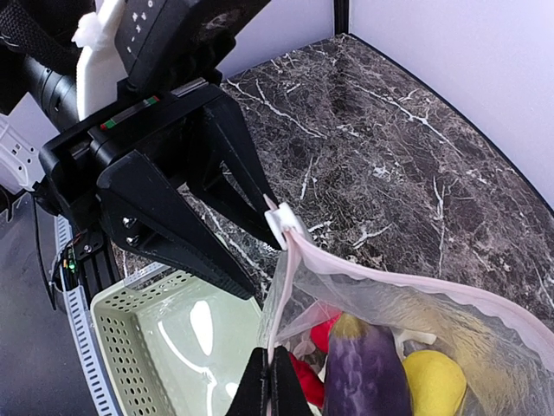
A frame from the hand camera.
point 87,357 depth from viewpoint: 37.4 cm
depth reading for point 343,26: 69.4 cm
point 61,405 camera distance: 33.7 cm
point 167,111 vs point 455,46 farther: point 455,46
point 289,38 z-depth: 67.3 cm
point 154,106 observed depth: 11.9 cm
